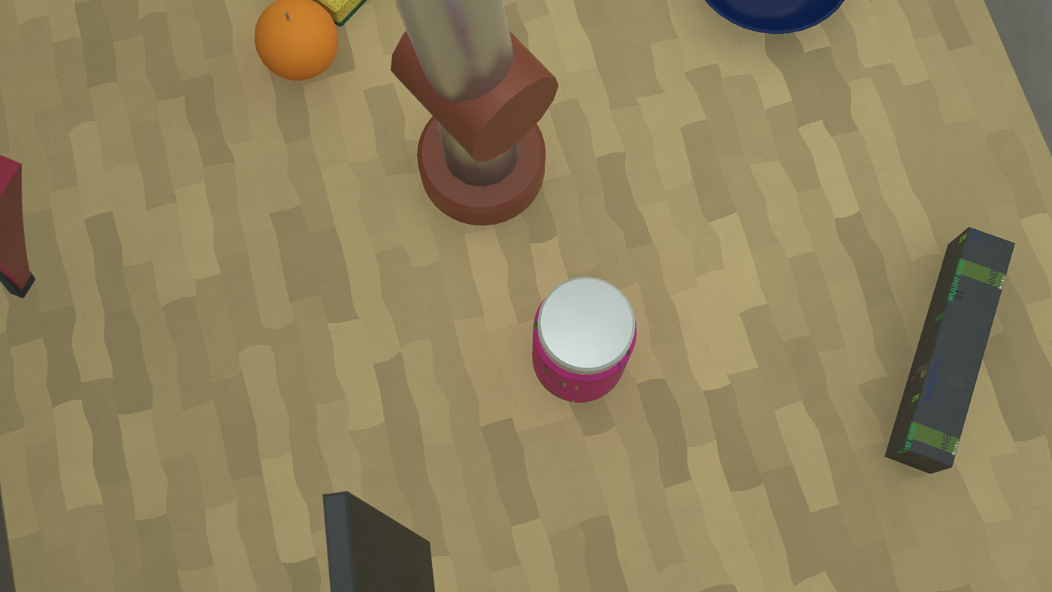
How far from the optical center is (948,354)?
791mm

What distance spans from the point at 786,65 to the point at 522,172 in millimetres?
246

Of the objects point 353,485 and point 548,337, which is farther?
point 353,485

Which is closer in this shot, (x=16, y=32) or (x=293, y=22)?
(x=293, y=22)

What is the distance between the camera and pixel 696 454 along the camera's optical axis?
0.81 m

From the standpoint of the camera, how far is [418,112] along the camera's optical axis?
889 mm

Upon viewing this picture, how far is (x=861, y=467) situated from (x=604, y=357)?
23.5 cm

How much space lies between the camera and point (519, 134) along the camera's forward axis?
74.1cm

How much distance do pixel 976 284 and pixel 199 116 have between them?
24.43 inches

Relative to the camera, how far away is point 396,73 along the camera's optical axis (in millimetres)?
720

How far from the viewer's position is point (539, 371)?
79.4 cm

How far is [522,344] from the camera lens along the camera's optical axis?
2.745 ft

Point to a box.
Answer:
(950, 351)

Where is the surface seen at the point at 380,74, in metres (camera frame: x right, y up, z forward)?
(-0.120, 0.183, 0.898)

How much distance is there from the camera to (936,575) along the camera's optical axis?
2.597ft

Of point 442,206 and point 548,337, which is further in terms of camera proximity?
point 442,206

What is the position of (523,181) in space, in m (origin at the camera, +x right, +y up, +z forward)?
(-0.002, 0.088, 0.835)

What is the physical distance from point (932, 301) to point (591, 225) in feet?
0.89
